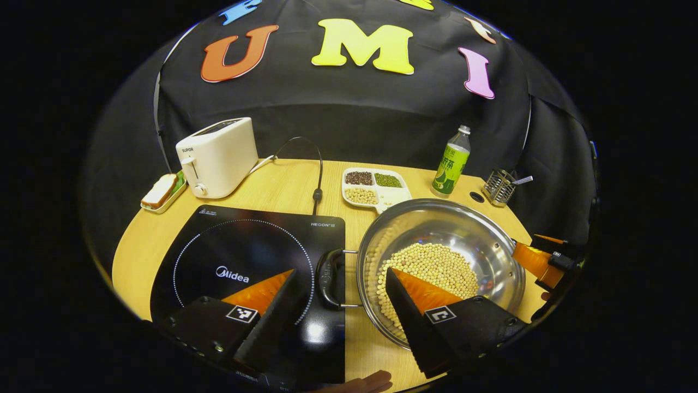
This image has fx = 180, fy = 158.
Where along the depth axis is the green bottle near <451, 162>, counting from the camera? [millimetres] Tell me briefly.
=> About 318 mm from the camera.
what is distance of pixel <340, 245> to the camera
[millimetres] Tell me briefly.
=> The camera is 208 mm from pixel <340, 245>.
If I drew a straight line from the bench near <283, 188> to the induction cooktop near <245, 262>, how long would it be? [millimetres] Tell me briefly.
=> Estimated: 226 mm.
